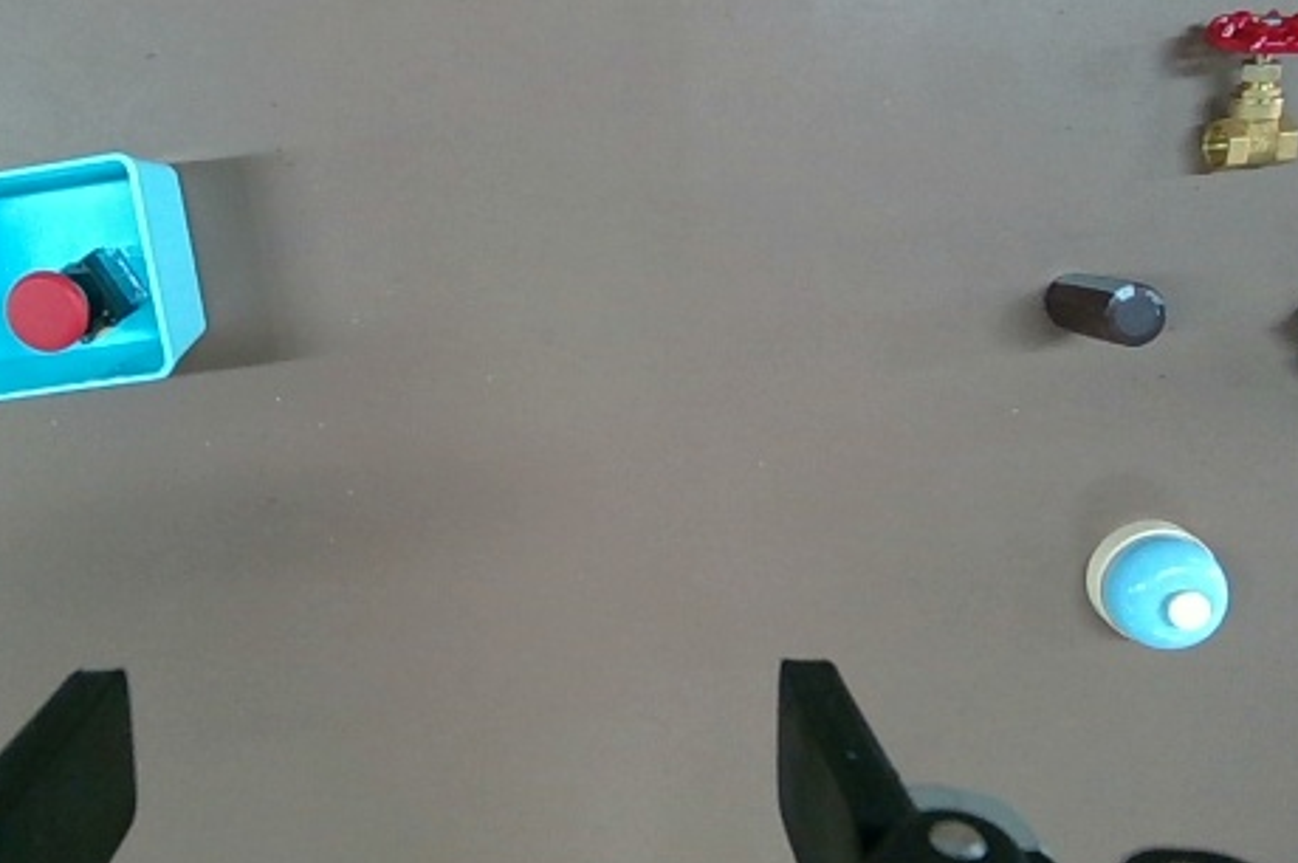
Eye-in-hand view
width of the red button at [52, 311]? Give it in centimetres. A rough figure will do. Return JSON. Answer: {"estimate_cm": 4}
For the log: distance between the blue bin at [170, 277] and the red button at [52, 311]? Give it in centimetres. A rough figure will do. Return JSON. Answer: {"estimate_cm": 6}
